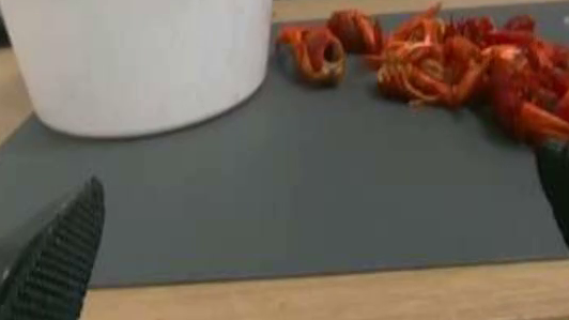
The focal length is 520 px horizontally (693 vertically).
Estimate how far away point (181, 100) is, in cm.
34.4
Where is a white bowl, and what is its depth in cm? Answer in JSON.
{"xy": [139, 27], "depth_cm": 31.6}
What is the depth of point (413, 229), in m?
0.240
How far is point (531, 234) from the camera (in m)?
0.230
